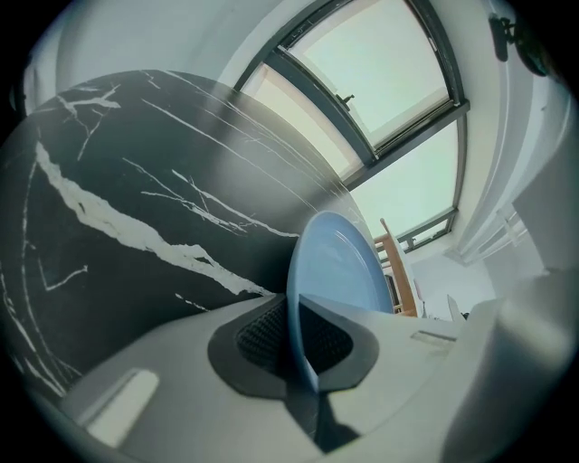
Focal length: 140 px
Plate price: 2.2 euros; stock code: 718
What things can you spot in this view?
Blue plate, gripper fingers, black marbled surface, windows, wooden furniture
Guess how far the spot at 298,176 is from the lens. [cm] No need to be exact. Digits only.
25
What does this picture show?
It shows a gripper holding a blue plate upright next to a black, white-veined surface in a room with large windows.
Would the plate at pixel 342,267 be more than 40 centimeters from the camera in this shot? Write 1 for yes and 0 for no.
0
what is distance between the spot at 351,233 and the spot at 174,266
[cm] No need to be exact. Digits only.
23
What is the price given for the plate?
2.2 euros
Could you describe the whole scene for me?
A gripper with dark, textured fingertips holds a blue plate on edge beside a black surface with white marble-like veins. Behind it is a bright room with pale walls, dark-framed windows and a wooden piece that looks like part of a chair. The fisheye lens bends everything and leaves the corners black.
